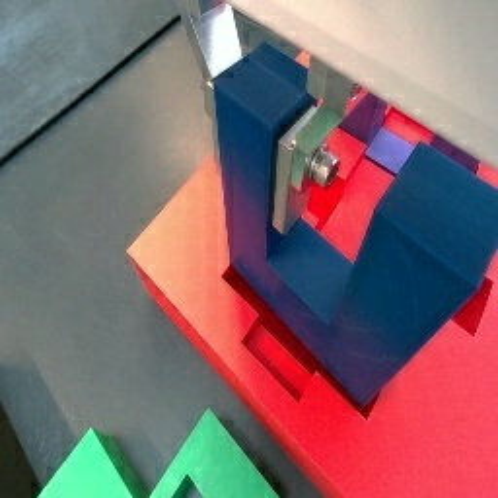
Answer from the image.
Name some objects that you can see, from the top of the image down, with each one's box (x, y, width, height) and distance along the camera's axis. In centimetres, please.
purple block: [338, 93, 49, 51]; 23.2 cm
purple block: [366, 128, 48, 47]; 24.9 cm
red board with slots: [128, 130, 370, 368]; 15.3 cm
green block: [39, 410, 239, 88]; 17.5 cm

